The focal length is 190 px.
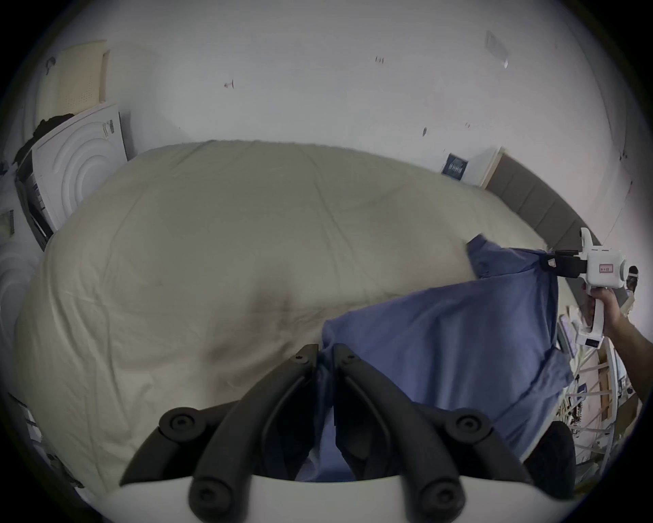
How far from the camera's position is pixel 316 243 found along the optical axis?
0.300 metres

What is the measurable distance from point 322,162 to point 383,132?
0.494m

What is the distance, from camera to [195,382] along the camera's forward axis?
0.143 metres

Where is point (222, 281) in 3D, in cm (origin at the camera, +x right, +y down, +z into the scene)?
(-13.5, 2.4, 22.6)

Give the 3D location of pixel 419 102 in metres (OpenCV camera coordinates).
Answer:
(0.455, -0.782, 0.662)

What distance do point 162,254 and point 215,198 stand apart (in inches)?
6.50

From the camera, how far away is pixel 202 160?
0.473 m

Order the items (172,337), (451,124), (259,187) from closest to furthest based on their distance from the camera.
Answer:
(172,337)
(259,187)
(451,124)

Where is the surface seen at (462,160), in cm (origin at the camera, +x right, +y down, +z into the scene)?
(83.7, -62.5, 89.4)

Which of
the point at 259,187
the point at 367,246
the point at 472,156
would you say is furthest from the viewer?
the point at 472,156

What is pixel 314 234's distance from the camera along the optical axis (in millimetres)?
312

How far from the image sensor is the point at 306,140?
796mm

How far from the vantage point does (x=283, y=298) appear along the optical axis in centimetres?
22.8

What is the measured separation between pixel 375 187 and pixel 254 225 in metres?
0.339

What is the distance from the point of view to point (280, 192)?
38.4cm

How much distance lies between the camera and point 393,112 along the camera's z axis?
0.711 metres

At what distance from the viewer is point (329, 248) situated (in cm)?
29.7

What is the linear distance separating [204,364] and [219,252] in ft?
0.520

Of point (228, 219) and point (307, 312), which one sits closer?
point (307, 312)

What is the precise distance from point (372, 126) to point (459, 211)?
1.926 ft

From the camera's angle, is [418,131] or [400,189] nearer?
[400,189]

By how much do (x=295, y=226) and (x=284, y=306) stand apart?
0.147 metres

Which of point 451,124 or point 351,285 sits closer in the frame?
point 351,285
